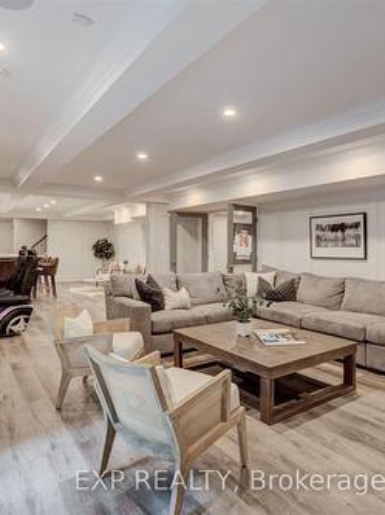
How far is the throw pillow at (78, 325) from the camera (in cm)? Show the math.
Endpoints: (63, 323), (93, 323)
True span ≈ 25.0 cm
Span in pixels = 93 - 63 = 30 px
Focal length ≈ 370 px
Depth = focal length * true span / span in pixels = 370 * 25.0 / 30 = 308.3 cm
